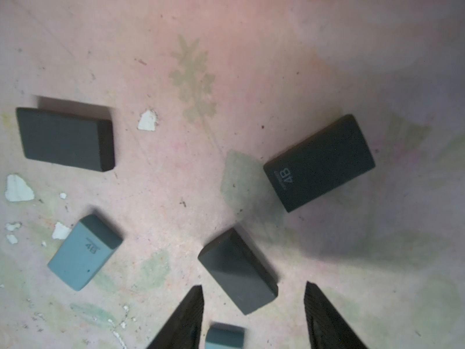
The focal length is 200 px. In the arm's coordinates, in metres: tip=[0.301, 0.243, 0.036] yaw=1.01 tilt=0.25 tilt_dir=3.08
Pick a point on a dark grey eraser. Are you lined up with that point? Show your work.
Dark grey eraser: at (237, 275)
Going straight down, the gripper lands at: (252, 273)
Gap right in the image ~ -0.008 m
Gap up in the image ~ -0.002 m
Image right, in the arm's axes = (cos(yaw), sin(yaw)) = (cos(1.01), sin(1.01)) = (0.532, 0.847)
Image up, in the arm's axes = (-sin(yaw), cos(yaw)) = (-0.847, 0.532)
Move = gap right * image right + gap up * image up = -0.008 * (0.532, 0.847) + (-0.002) * (-0.847, 0.532) = (-0.003, -0.008) m
Target = tip + move = (0.301, 0.243) + (-0.003, -0.008) = (0.298, 0.235) m
Length of the move = sqrt((-0.003)**2 + (-0.008)**2) = 0.009 m
Lined up (within 0.02 m)? 0.009 < 0.02, so yes
